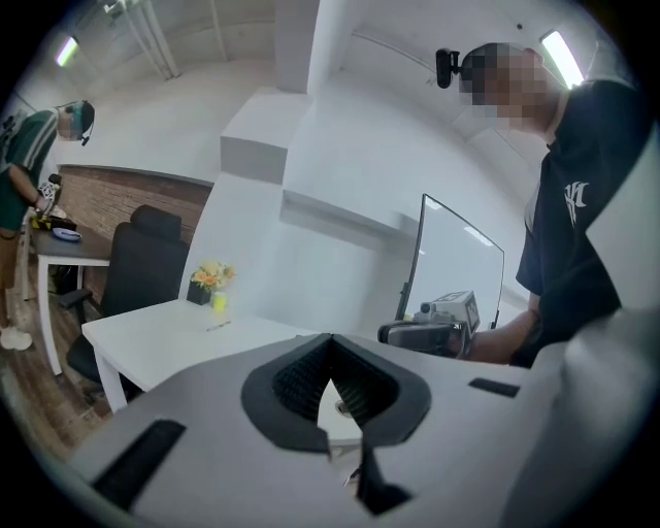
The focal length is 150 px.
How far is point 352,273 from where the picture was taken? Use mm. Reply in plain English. Point 352,273 lies at roughly 1044 millimetres from the camera.
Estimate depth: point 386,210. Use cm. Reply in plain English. Point 386,210 lies at roughly 96.1 centimetres from the camera.
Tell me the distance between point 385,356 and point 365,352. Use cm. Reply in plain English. The distance from point 385,356 to point 365,352 is 1.2 centimetres.
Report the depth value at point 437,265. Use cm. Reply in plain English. From the lens, point 437,265 is about 83.5 centimetres away.
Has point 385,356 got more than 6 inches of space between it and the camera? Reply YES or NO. NO
